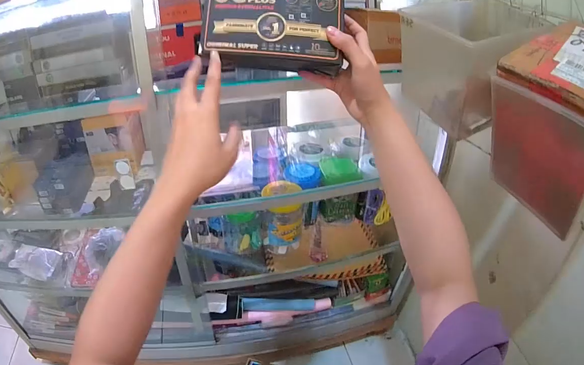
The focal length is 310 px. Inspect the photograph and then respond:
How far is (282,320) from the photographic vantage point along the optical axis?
2.671ft

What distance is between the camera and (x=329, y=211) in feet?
2.697

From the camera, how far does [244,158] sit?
0.802 m

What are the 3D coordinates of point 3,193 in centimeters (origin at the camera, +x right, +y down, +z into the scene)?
(-60.9, 5.3, 45.4)

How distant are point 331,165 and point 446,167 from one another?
312 mm

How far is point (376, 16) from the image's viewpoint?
502 millimetres

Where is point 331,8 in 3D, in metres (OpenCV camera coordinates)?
(0.055, -0.199, 0.319)

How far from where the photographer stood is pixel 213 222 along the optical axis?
794mm

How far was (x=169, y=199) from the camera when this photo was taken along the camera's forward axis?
26.7cm

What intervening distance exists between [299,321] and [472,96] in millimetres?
720

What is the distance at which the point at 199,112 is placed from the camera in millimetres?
297

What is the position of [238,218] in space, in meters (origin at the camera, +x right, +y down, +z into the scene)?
(-0.127, 0.088, 0.739)

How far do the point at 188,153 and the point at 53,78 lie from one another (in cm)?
38.4

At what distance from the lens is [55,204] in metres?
0.477

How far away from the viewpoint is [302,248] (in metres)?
0.981
